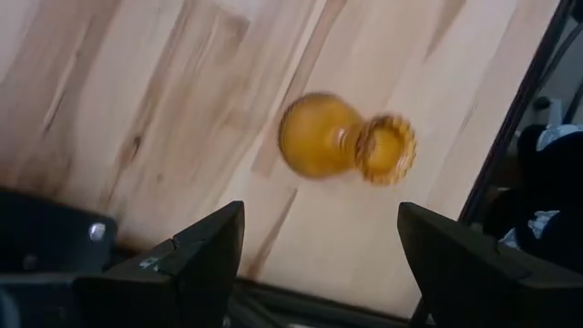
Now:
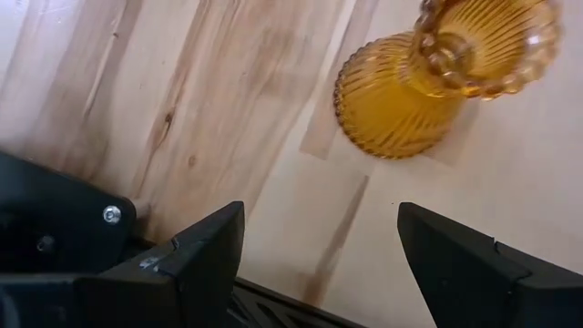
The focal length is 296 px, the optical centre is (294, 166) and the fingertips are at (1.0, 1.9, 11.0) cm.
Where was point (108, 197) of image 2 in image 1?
[92, 216]
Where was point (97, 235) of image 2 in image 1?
[82, 249]
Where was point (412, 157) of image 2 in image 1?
[327, 178]
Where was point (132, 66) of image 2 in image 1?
[98, 88]
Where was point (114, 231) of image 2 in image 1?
[97, 244]
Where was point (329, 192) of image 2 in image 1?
[269, 201]
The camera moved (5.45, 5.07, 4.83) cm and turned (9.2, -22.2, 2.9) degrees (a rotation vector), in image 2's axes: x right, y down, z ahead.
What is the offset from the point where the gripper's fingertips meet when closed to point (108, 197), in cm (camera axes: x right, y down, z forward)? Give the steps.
In image 1: (92, 216)
Lens distortion: small
Corrected for the turn = (92, 216) rotated by (-9.2, 22.2, -2.9) degrees = (230, 261)
Shift in x = 230 - 108 = 122 px
Pixels from centre = 230 - 294 = -64 px
Depth = (focal length * move right - pixels from centre * move ahead) / shift = (296 * 5.45 - (-64) * 4.83) / 122 = (1613.2 - (-309.12)) / 122 = 1922.32 / 122 = 15.8 cm
Right of the camera = (x - centre x) * depth / focal length = (108 - 294) * 15.8 / 296 = -9.9 cm
Down from the camera = (y - centre y) * depth / focal length = (197 - 166) * 15.8 / 296 = 1.7 cm
Offset = (right, down, depth) - fingertips = (-9.9, 1.7, 15.8) - (1.0, 1.9, 11.0) = (-10.9, -0.2, 4.8) cm
If I closed now, would that point be between the fingertips? no
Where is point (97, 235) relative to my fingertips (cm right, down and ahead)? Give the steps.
In image 1: (82, 249)
Lens distortion: small
Corrected for the turn = (82, 249) rotated by (-9.2, 22.2, -2.9) degrees = (222, 291)
Shift in x = 222 - 97 = 125 px
Pixels from centre = 222 - 294 = -72 px
Depth = (focal length * move right - pixels from centre * move ahead) / shift = (296 * 5.45 - (-72) * 4.83) / 125 = (1613.2 - (-347.76)) / 125 = 1960.96 / 125 = 15.7 cm
Right of the camera = (x - centre x) * depth / focal length = (97 - 294) * 15.7 / 296 = -10.4 cm
Down from the camera = (y - centre y) * depth / focal length = (235 - 166) * 15.7 / 296 = 3.7 cm
Offset = (right, down, depth) - fingertips = (-10.4, 3.7, 15.7) - (1.0, 1.9, 11.0) = (-11.4, 1.8, 4.7) cm
If I closed now, would that point be between the fingertips? no
